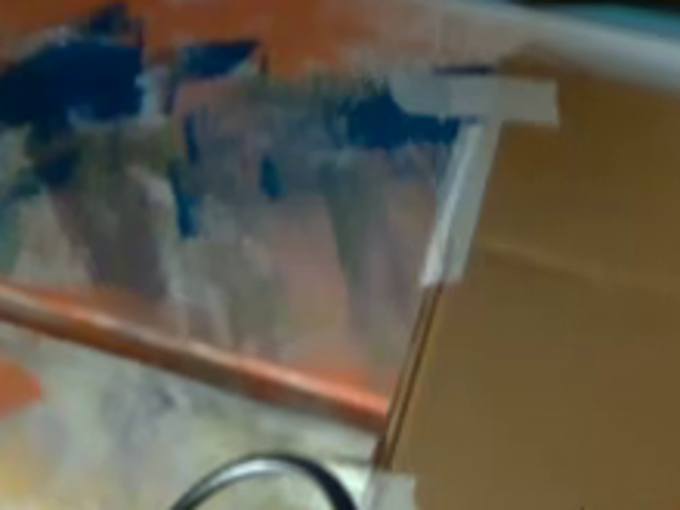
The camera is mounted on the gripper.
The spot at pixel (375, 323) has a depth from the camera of 109 centimeters.
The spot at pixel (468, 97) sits 114 centimeters from the camera.
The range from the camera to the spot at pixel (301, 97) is 120 centimeters.
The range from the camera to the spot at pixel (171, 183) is 122 centimeters.
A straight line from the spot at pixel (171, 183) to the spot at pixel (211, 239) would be 9 centimeters long.
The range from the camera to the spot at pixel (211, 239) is 118 centimeters.
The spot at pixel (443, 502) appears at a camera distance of 101 centimeters.
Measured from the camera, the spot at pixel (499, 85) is 113 centimeters away.
